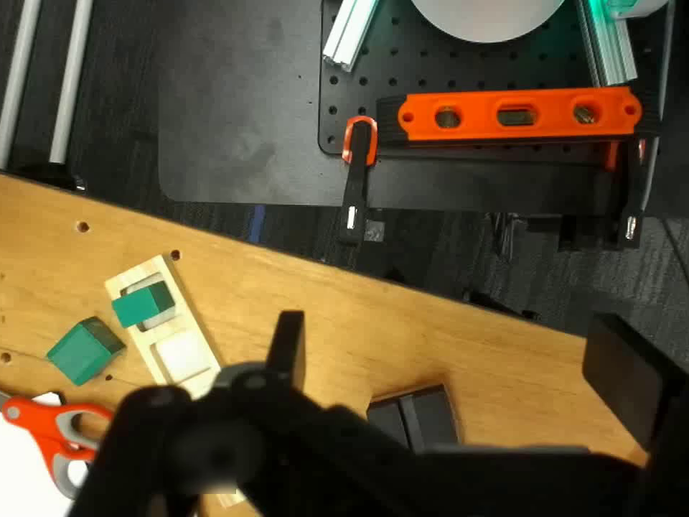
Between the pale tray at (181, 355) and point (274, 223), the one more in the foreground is the pale tray at (181, 355).
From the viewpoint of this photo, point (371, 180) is 440 mm away.
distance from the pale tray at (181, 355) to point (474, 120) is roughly 309 mm
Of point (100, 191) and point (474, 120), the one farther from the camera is point (100, 191).
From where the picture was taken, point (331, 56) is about 429 mm away.
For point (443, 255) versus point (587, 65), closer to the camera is point (587, 65).
